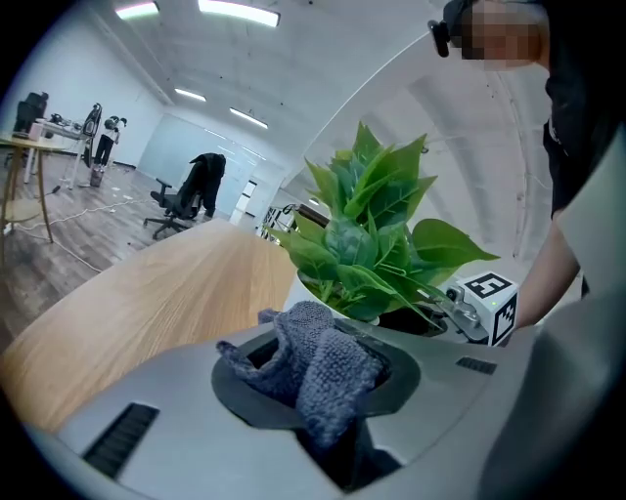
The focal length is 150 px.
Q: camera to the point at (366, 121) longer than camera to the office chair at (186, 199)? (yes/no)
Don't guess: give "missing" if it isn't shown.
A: Yes
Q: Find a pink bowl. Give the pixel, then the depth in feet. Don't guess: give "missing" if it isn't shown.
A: missing
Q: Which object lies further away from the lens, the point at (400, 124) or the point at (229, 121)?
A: The point at (229, 121)
